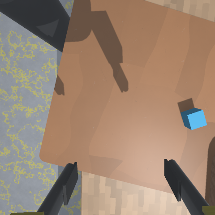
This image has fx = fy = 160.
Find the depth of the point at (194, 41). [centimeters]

Around 22.5 cm

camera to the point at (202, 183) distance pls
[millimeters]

Around 253 mm

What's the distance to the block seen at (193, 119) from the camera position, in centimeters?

Around 21.6 cm

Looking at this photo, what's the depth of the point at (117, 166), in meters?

Around 0.255 m

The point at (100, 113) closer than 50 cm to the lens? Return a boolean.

True

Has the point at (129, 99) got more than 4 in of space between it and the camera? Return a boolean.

True

